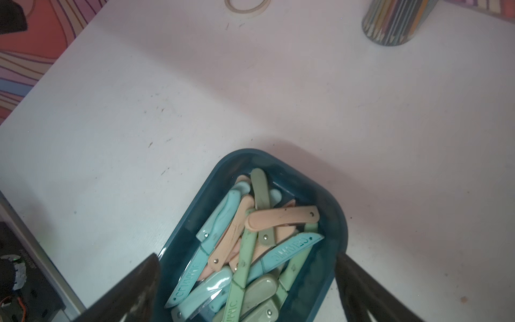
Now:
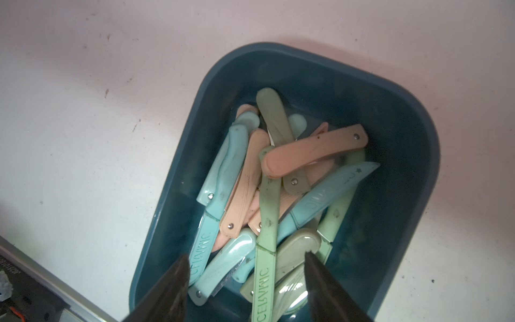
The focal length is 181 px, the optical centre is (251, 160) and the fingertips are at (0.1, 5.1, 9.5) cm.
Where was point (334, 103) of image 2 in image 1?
[300, 188]
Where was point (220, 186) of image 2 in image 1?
[214, 229]
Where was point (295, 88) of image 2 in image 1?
[276, 172]
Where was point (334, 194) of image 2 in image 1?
[292, 252]
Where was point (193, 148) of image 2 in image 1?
[202, 200]
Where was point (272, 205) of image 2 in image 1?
[248, 251]
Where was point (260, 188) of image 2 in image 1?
[242, 236]
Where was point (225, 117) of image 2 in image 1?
[228, 180]
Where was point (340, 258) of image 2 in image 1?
[292, 305]
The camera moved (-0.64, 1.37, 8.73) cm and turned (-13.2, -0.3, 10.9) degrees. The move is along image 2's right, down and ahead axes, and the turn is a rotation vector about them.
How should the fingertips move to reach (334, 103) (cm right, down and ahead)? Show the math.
Match in image 1: (300, 188)
Lens distortion: small
With the camera's turn undone = (300, 188) rotated by (13.2, 0.3, -10.9) degrees = (301, 136)
Parallax in x = 301 - 334 = -33 px
Pixels from centre = 301 - 251 = 50 px
Depth = (focal length * move right - pixels from centre * move ahead) / parallax = (181 * (-0.64) - 50 * 8.73) / (-33) = (-115.84 - 436.5) / (-33) = -552.34 / (-33) = 16.7 cm
Right of the camera ~ 7.7 cm
Down from the camera ~ -4.9 cm
From the fingertips = (right, down, depth) - fingertips = (7.7, -4.9, 16.7) - (0.1, 5.1, 9.5) = (7.6, -10.0, 7.2) cm
If I closed now, would that point be between the fingertips? no
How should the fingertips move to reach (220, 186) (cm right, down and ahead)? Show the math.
Match in image 1: (214, 229)
Lens distortion: small
With the camera's turn undone = (214, 229) rotated by (13.2, 0.3, -10.9) degrees = (226, 190)
Parallax in x = 226 - 220 = 6 px, too small to triangulate
Estimated depth ~ 18.6 cm
Right of the camera ~ -3.2 cm
Down from the camera ~ 2.5 cm
From the fingertips = (right, down, depth) - fingertips = (-3.2, 2.5, 18.6) - (0.1, 5.1, 9.5) = (-3.3, -2.6, 9.1) cm
If I closed now, would that point be between the fingertips? no
